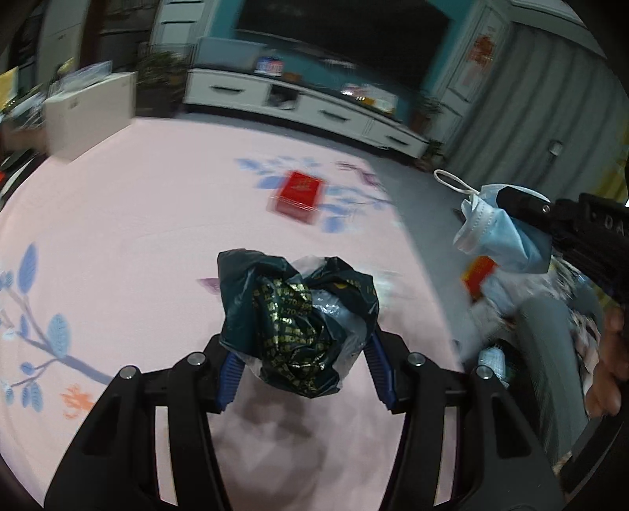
**What's the grasp width for the red packet?**
Something like 54 mm.

**depth check: the crumpled dark green plastic bag vs the pink cloth, which is farther**
The pink cloth, I'd say.

**Measure the red packet @ x=300, y=196 to the pink cloth @ x=137, y=235, straight line.**
Roughly 206 mm in a straight line.

